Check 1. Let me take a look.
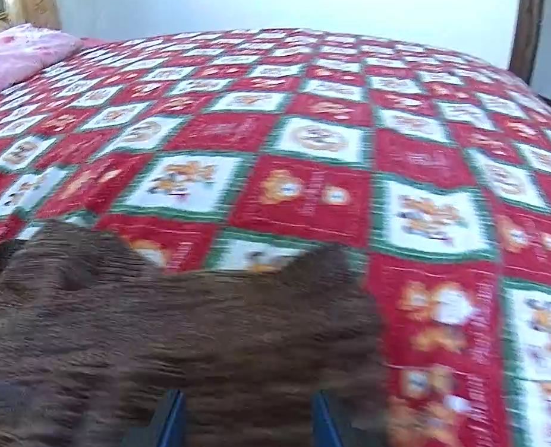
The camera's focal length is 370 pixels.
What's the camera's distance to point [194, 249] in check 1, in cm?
22.8
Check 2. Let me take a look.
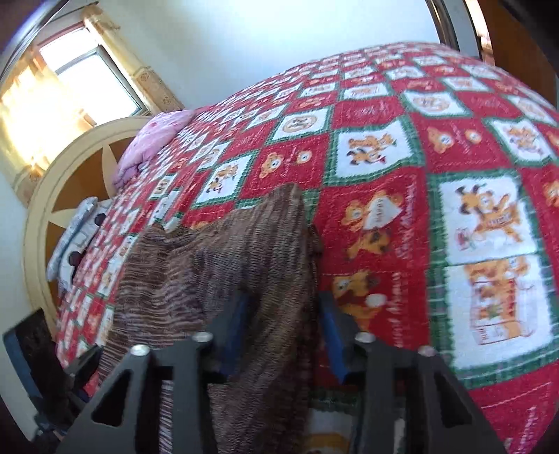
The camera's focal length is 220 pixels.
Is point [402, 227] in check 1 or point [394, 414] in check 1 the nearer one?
point [394, 414] in check 1
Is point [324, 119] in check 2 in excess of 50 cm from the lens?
No.
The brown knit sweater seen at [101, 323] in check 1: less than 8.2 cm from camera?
No.
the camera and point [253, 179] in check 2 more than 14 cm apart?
Yes.
